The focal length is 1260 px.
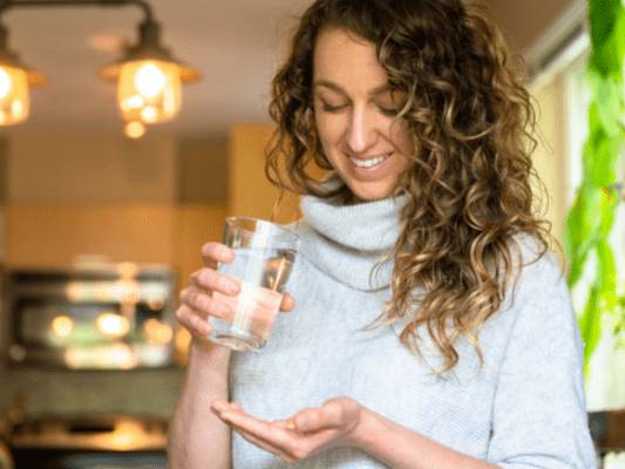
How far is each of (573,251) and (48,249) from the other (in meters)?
4.89

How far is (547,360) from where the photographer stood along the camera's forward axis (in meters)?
1.23

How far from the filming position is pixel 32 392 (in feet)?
24.0

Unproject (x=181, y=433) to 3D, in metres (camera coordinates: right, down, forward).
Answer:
(-0.14, 0.21, 1.35)

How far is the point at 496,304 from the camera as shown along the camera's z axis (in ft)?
4.14

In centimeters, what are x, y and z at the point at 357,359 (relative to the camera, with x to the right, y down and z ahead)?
(5, 13, 131)

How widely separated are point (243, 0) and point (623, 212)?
1861mm

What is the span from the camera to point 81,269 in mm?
7023

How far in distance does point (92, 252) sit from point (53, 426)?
0.99 metres

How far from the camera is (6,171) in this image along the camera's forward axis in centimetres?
721

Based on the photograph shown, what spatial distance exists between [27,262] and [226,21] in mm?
2632

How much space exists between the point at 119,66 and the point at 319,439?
8.27ft

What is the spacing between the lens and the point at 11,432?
21.8 ft

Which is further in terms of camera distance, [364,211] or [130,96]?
[130,96]

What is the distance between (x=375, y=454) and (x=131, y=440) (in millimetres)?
5588

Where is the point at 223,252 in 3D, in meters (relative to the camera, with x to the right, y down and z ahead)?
(-0.08, 0.02, 1.20)

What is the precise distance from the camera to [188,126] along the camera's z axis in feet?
22.7

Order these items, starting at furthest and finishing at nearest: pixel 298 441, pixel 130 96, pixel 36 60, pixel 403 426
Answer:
pixel 36 60, pixel 130 96, pixel 403 426, pixel 298 441

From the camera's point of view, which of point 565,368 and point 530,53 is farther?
point 530,53

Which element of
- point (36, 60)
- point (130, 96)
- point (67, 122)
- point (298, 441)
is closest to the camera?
point (298, 441)

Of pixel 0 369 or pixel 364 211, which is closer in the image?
pixel 364 211

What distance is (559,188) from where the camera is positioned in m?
3.97

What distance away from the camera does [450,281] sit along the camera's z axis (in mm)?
1297
